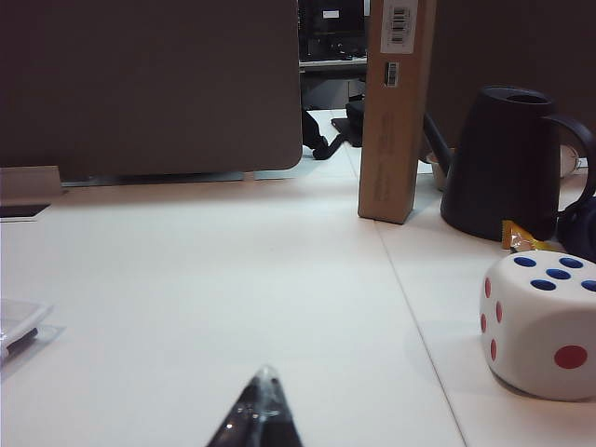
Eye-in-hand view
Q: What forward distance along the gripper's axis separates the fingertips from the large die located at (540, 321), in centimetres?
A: Close to 15.1 cm.
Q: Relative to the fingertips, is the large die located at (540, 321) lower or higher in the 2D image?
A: In the 2D image, the large die located at (540, 321) appears higher than the fingertips.
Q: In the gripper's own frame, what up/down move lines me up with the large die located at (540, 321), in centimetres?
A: Go 12.6 cm down.
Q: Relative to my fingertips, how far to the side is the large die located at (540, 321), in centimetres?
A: Roughly 16.6 cm to the right.
